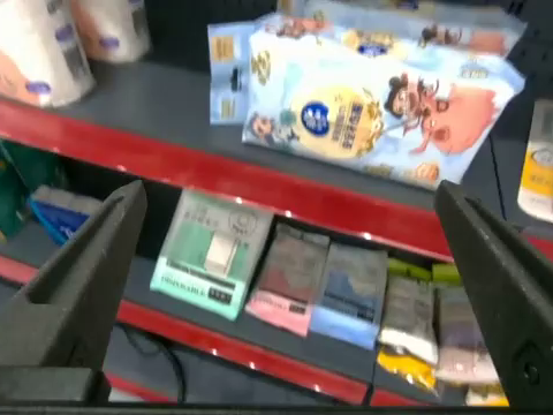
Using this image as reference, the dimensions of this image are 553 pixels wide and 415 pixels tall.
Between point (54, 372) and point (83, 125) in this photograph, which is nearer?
point (54, 372)

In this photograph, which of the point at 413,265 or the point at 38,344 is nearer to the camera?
the point at 38,344

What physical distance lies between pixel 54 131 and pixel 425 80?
0.365 metres

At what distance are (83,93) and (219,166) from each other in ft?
0.596

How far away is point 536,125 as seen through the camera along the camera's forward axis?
430 millimetres

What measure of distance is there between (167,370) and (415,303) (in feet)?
1.983

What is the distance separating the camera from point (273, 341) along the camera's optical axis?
0.649m

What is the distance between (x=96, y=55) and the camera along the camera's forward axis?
1.468 ft

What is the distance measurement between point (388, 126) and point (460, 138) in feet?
0.178

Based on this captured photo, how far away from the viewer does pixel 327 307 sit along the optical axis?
25.77 inches

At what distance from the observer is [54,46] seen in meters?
0.351

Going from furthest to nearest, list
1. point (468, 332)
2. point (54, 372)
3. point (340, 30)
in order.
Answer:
point (468, 332) → point (340, 30) → point (54, 372)

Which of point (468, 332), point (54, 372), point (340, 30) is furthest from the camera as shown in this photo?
point (468, 332)

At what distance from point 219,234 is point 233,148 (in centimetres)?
34.0

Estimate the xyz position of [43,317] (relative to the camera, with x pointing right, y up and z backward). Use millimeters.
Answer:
(-45, -21, -70)

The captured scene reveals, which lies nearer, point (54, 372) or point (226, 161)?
point (54, 372)

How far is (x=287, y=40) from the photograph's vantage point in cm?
29.1

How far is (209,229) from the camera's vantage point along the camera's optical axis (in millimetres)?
676

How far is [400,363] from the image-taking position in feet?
2.092

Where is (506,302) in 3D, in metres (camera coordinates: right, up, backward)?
(0.053, -0.022, -0.089)

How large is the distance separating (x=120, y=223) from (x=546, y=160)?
1.381 ft

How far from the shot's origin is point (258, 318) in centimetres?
66.9

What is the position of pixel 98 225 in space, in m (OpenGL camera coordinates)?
(-0.048, -0.005, -0.098)
